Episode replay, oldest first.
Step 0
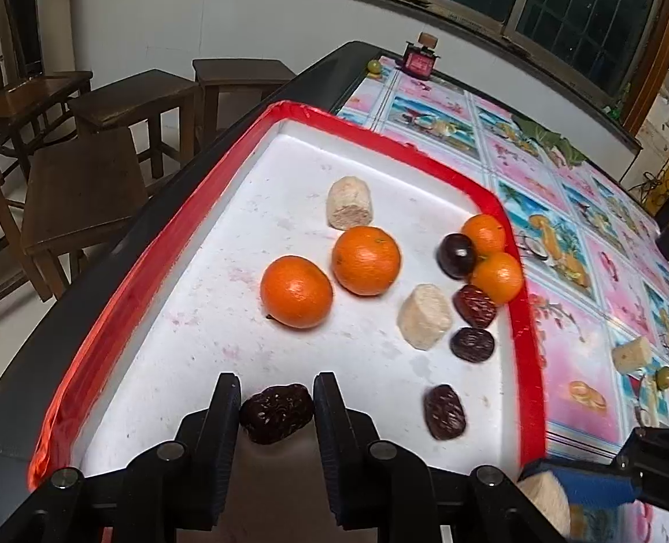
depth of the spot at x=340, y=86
approximately 43.9 cm

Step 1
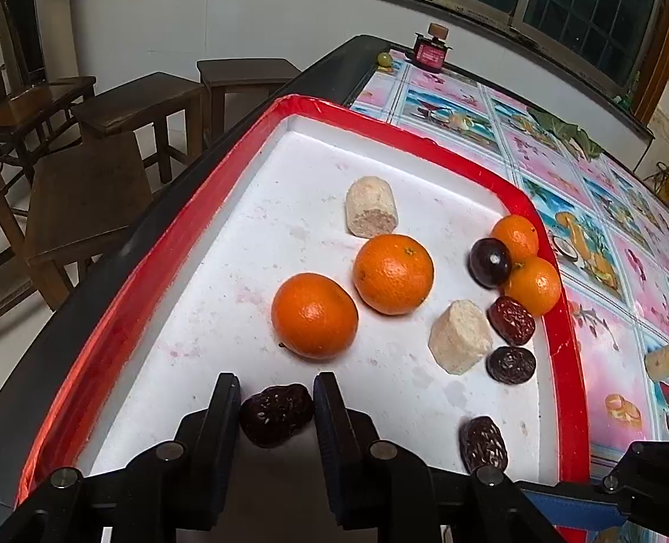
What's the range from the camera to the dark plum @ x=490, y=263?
approximately 19.3 cm

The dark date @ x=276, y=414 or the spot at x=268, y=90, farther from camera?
the spot at x=268, y=90

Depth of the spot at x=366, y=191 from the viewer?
approximately 18.6 cm

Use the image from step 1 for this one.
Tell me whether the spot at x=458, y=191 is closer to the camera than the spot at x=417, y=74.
yes

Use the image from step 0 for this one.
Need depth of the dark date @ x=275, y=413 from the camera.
approximately 11.2 cm

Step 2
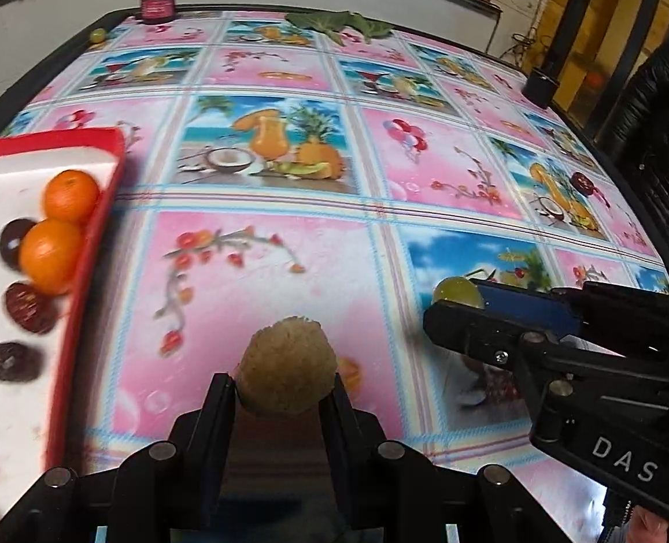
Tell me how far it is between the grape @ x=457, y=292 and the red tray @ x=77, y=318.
approximately 16.1 cm

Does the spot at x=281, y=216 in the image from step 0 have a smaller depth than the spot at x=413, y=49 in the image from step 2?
yes

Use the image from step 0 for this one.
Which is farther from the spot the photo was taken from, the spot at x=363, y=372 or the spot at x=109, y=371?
the spot at x=363, y=372

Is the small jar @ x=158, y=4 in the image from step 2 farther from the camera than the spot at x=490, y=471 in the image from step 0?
yes

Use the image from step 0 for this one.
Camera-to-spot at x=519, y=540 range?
approximately 5.0 cm

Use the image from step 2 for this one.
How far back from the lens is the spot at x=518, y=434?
approximately 15.4 cm

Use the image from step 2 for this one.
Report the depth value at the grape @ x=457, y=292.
approximately 14.9 cm

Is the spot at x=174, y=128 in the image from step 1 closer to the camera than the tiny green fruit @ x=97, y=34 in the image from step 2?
no

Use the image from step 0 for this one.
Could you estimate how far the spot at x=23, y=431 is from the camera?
approximately 9.8 cm

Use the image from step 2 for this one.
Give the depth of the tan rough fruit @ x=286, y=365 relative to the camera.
approximately 9.7 cm

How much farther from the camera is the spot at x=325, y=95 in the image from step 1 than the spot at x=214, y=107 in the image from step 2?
9.0 cm

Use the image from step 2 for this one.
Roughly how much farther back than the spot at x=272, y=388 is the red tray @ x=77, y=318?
approximately 2.1 cm

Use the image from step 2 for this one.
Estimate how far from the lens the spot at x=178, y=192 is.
approximately 19.9 cm

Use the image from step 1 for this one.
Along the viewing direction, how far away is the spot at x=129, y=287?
approximately 10.7 cm

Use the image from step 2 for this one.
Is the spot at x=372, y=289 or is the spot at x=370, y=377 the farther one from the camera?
the spot at x=372, y=289

